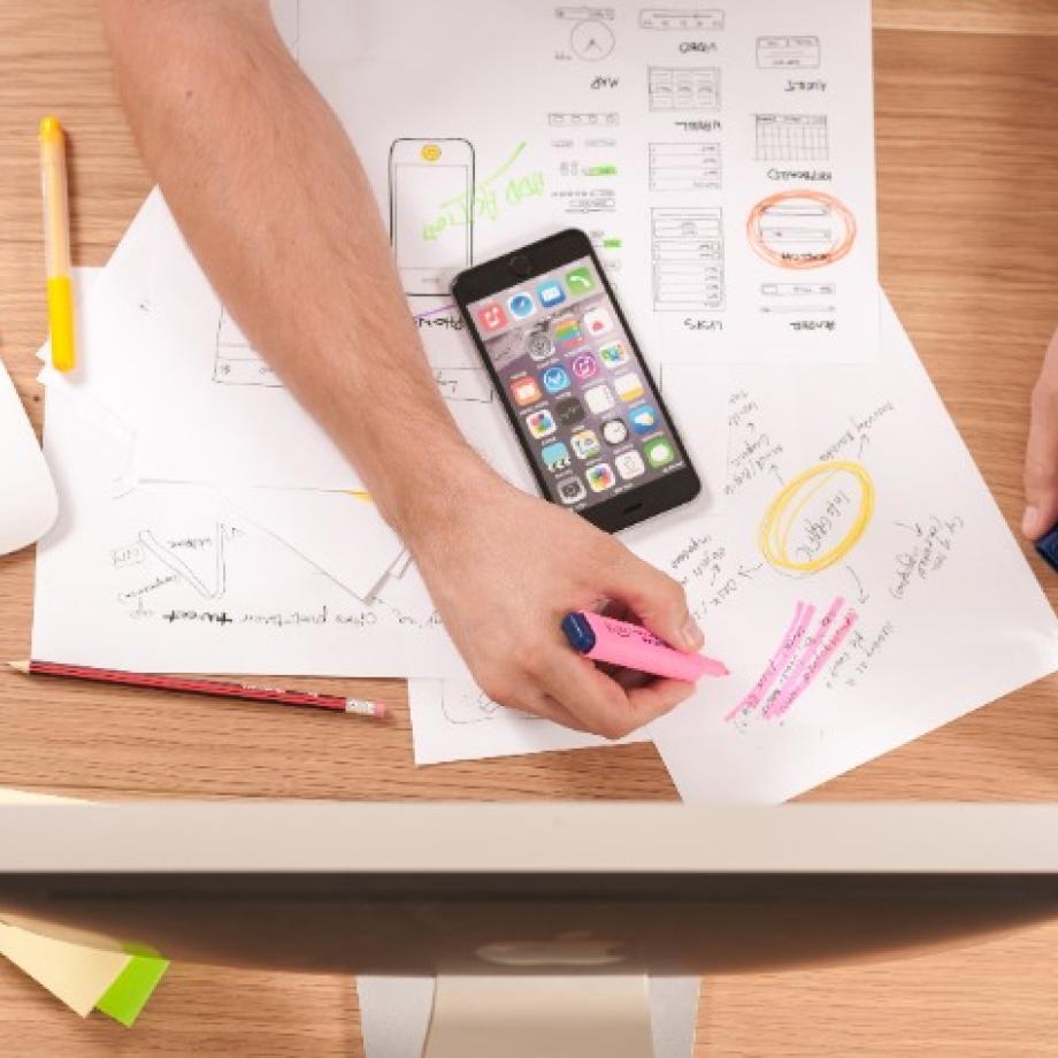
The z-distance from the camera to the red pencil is 103.8 centimetres.
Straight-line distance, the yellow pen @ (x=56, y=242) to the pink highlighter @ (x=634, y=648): 35.1 centimetres.
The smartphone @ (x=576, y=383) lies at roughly 107.5 centimetres from the camera.
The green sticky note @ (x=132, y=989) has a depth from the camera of 100.7 centimetres.
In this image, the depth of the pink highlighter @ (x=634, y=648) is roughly 100.1 centimetres.
